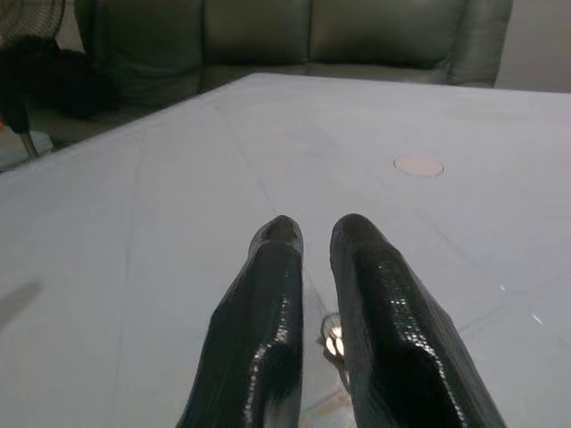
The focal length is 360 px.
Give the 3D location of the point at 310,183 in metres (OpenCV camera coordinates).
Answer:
(0.022, -0.027, 0.334)

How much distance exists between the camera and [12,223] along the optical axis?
283 mm

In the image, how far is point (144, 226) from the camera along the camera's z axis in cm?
27.8

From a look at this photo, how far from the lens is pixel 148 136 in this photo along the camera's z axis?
449 millimetres

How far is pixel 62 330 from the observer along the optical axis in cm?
19.3

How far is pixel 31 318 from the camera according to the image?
201 millimetres

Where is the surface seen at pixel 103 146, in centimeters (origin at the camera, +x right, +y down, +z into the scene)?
(-21.6, -7.8, 42.3)

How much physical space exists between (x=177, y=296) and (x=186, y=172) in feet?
0.572

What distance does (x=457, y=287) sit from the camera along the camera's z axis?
21.7cm

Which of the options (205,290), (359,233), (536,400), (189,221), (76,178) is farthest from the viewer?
(76,178)

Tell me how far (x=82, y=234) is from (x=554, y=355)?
303 millimetres

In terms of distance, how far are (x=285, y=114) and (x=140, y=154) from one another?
222 millimetres

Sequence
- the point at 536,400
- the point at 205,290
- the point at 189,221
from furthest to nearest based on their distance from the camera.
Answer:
the point at 189,221
the point at 205,290
the point at 536,400

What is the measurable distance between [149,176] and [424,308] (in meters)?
0.334

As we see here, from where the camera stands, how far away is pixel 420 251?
24.7 cm

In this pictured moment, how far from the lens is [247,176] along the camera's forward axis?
34.7cm

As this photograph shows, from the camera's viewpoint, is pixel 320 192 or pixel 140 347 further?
pixel 320 192

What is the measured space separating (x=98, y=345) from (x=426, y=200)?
0.259 meters

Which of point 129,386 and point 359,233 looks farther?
point 129,386

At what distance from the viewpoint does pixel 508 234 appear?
26.2 centimetres

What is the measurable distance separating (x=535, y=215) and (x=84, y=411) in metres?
0.322

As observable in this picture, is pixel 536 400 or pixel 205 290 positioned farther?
pixel 205 290

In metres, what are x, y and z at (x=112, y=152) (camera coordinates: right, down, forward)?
(-0.195, -0.067, 0.405)
